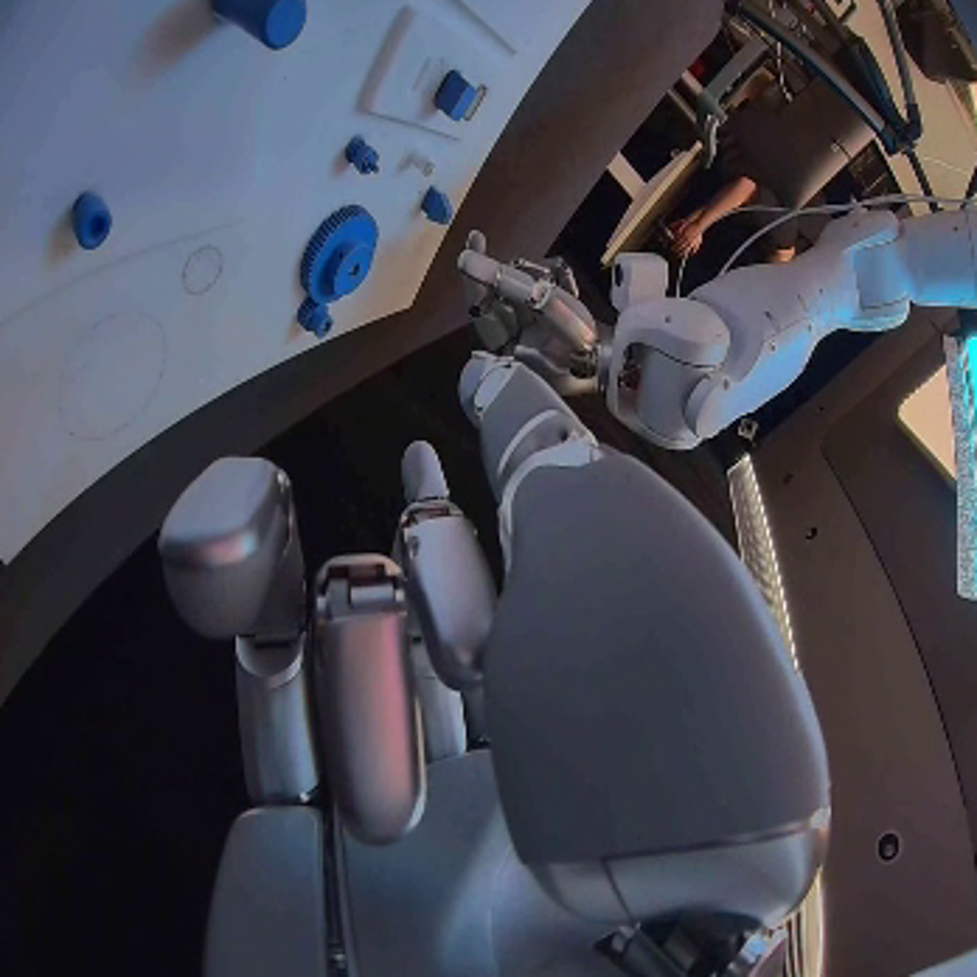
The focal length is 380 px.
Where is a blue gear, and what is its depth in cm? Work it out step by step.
Location: (338, 259)
Opposite edges: (312, 302), (367, 210)
Apparent size = sqrt((367 - 312)**2 + (302 - 210)**2) = 107 px
Physical size ~ 6.3 cm
Distance = focal length * physical size / apparent size = 380 * 6.3 / 107 = 22.4 cm
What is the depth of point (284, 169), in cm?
14.1
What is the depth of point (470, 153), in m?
0.27
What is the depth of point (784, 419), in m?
2.69
